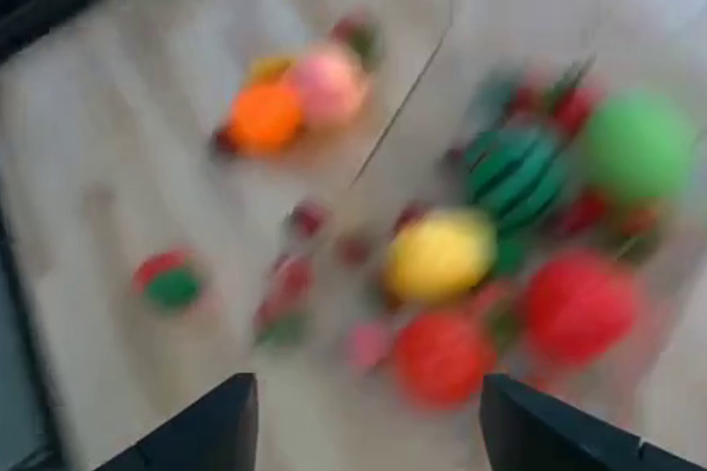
narrower than 3.3 cm, the red tomato @ <445, 356>? (Y/N)
=> N.
Would the yellow fruit @ <441, 253> make it through a 4 cm-wide passage? (Y/N)
=> N.
What depth would a depth sensor at the camera report for the red tomato @ <445, 356>? Use centimetres.
=> Looks like 30.1 cm.
Distance between the lime-green fruit @ <641, 132> and the red tomato @ <445, 356> please
Use centimetres.
=> approx 17.0 cm
